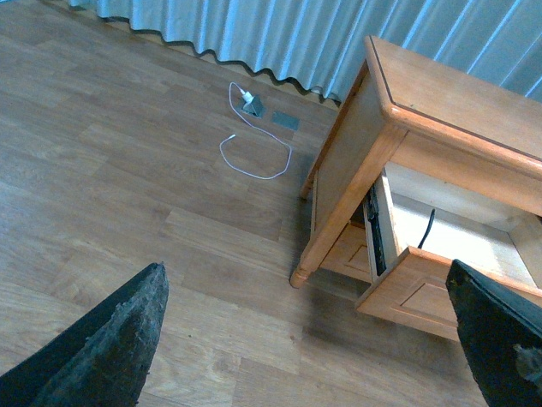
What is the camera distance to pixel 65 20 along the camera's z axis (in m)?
1.52

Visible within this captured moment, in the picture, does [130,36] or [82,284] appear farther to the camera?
[130,36]

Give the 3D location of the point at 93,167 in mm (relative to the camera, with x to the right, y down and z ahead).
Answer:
(-490, -99, 938)

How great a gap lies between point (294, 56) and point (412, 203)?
46.67 inches

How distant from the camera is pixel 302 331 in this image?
76.3 cm

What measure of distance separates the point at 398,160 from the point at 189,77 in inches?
46.77

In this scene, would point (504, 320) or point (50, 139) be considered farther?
point (50, 139)

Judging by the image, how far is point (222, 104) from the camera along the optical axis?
1.41 m

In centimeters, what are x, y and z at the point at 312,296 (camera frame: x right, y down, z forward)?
(10.2, 22.9, 84.3)

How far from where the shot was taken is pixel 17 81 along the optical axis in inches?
43.51

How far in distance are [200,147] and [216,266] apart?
47.8 cm

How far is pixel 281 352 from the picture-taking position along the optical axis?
71.3cm

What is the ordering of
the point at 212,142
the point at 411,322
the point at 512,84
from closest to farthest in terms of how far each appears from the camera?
the point at 411,322 → the point at 212,142 → the point at 512,84

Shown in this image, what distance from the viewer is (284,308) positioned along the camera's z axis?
79.5 centimetres

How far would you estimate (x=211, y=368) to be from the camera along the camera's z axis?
2.122 ft

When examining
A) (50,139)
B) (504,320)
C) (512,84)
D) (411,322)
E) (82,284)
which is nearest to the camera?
(504,320)

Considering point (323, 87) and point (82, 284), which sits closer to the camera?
point (82, 284)

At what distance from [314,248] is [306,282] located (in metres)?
0.17

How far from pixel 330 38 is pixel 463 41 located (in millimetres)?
561

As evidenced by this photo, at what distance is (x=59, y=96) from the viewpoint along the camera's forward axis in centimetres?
111.6

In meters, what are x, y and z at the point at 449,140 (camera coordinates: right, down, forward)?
(0.268, -0.094, 0.512)

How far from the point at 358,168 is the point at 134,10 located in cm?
151.6

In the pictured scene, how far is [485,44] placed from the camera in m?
1.44
